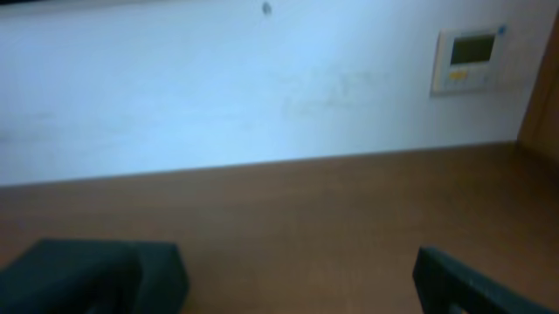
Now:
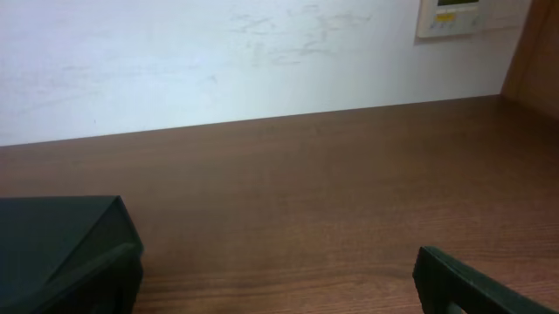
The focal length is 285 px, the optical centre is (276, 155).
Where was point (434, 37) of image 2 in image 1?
[449, 90]
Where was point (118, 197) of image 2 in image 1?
[174, 246]
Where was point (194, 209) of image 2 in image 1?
[231, 251]
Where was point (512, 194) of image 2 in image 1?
[519, 251]
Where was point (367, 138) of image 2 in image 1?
[385, 185]
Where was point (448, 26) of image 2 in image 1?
[462, 82]
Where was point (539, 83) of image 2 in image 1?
[553, 134]
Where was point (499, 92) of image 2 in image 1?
[515, 137]
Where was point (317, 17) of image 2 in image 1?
[340, 75]
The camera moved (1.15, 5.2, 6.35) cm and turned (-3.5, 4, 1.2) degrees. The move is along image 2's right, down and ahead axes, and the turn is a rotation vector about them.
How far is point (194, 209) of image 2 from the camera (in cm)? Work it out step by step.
Match in image 1: (231, 251)
Lens distortion: small
Corrected for the turn = (231, 251) rotated by (3.5, -4, -1.2) degrees = (213, 234)
Disparity in y = 234 − 209 = 25 px
Pixels from centre = 234 − 155 = 79 px
Depth = (focal length × move down − pixels from centre × move ahead) ÷ disparity = (285 × 5.2 − 79 × 6.35) ÷ 25 = (1482 − 501.65) ÷ 25 = 980.35 ÷ 25 = 39.2 cm
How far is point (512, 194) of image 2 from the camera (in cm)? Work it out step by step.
Match in image 1: (519, 251)
Lens distortion: small
Corrected for the turn = (519, 251) rotated by (3.5, -4, -1.2) degrees = (484, 223)
Disparity in y = 223 − 194 = 29 px
Pixels from centre = 223 − 155 = 68 px
Depth = (focal length × move down − pixels from centre × move ahead) ÷ disparity = (285 × 5.2 − 68 × 6.35) ÷ 29 = (1482 − 431.8) ÷ 29 = 1050.2 ÷ 29 = 36.2 cm
